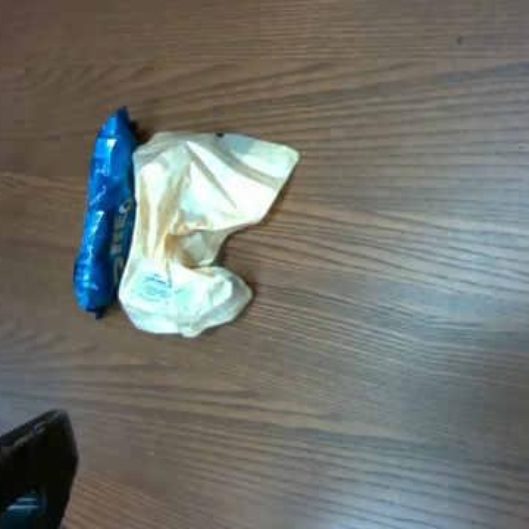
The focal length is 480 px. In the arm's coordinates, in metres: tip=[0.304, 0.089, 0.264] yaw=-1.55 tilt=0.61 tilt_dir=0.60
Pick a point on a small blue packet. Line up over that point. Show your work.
Small blue packet: at (109, 213)
Where the gripper would land: (436, 335)
Offset right in the image ≈ -0.281 m
Offset up in the image ≈ 0.100 m
Image right, in the arm's axes = (cos(yaw), sin(yaw)) = (cos(-1.55), sin(-1.55)) = (0.021, -1.000)
Image up, in the arm's axes = (-sin(yaw), cos(yaw)) = (1.000, 0.021)
Move = offset right * image right + offset up * image up = -0.281 * (0.021, -1.000) + 0.100 * (1.000, 0.021) = (0.094, 0.283) m
New position = tip + move = (0.304, 0.089) + (0.094, 0.283) = (0.398, 0.372) m
Length of the move = sqrt(0.094^2 + 0.283^2) = 0.298 m
Already lined up (within 0.02 m)? 0.298 >= 0.02, so no
